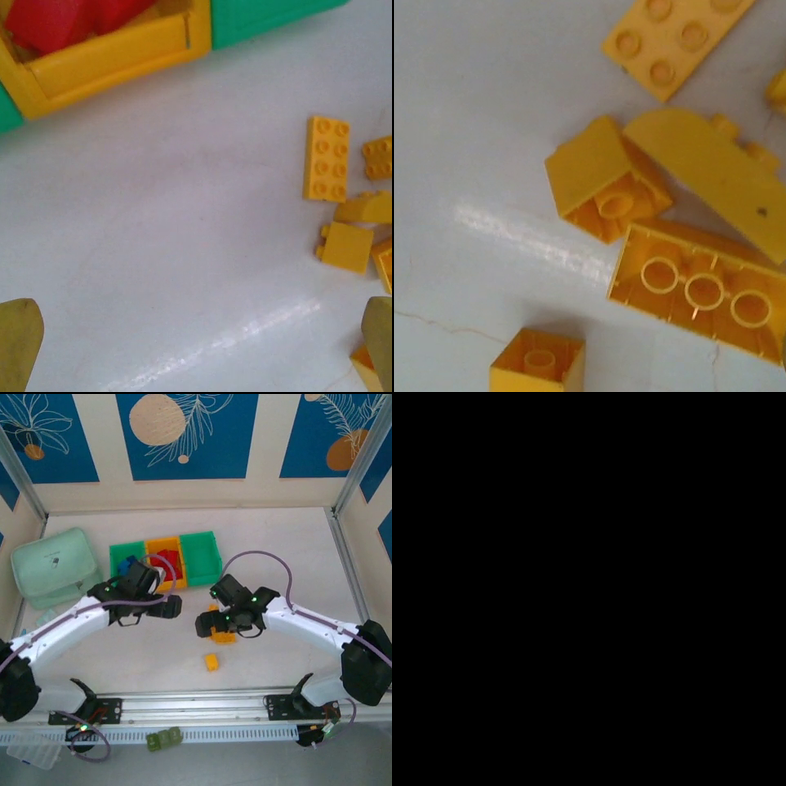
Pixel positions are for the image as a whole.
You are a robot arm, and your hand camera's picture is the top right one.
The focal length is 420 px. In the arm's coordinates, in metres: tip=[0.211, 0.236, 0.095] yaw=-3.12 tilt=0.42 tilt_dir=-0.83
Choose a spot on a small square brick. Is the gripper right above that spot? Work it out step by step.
Small square brick: at (537, 391)
Where the gripper would land: (623, 251)
Error right in the picture ≈ -0.031 m
Error up in the picture ≈ -0.057 m
Picture right, in the arm's axes = (cos(yaw), sin(yaw)) = (cos(-3.12), sin(-3.12)) = (-1.000, -0.022)
Picture up, in the arm's axes = (-sin(yaw), cos(yaw)) = (0.022, -1.000)
Move = error right × picture right + error up × picture up = -0.031 × (-1.000, -0.022) + (-0.057) × (0.022, -1.000) = (0.030, 0.058) m
Target = tip + move = (0.211, 0.236) + (0.030, 0.058) = (0.241, 0.294) m
Distance to move = √(0.030² + 0.058²) = 0.065 m
Lined up (within 0.02 m)? 0.065 ≥ 0.02, so no
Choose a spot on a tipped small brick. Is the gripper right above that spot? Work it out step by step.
Tipped small brick: at (605, 181)
Where the gripper would land: (623, 251)
Error right in the picture ≈ -0.005 m
Error up in the picture ≈ 0.026 m
Picture right, in the arm's axes = (cos(yaw), sin(yaw)) = (cos(-3.12), sin(-3.12)) = (-1.000, -0.022)
Picture up, in the arm's axes = (-sin(yaw), cos(yaw)) = (0.022, -1.000)
Move = error right × picture right + error up × picture up = -0.005 × (-1.000, -0.022) + 0.026 × (0.022, -1.000) = (0.006, -0.026) m
Target = tip + move = (0.211, 0.236) + (0.006, -0.026) = (0.217, 0.210) m
Distance to move = √(0.006² + (-0.026)²) = 0.027 m
Lined up (within 0.02 m)? 0.027 ≥ 0.02, so no
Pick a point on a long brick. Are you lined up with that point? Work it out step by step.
Long brick: at (709, 294)
Where the gripper would land: (623, 251)
Error right in the picture ≈ 0.030 m
Error up in the picture ≈ -0.015 m
Picture right, in the arm's axes = (cos(yaw), sin(yaw)) = (cos(-3.12), sin(-3.12)) = (-1.000, -0.022)
Picture up, in the arm's axes = (-sin(yaw), cos(yaw)) = (0.022, -1.000)
Move = error right × picture right + error up × picture up = 0.030 × (-1.000, -0.022) + (-0.015) × (0.022, -1.000) = (-0.030, 0.014) m
Target = tip + move = (0.211, 0.236) + (-0.030, 0.014) = (0.181, 0.250) m
Distance to move = √((-0.030)² + 0.014²) = 0.033 m
Lined up (within 0.02 m)? 0.033 ≥ 0.02, so no
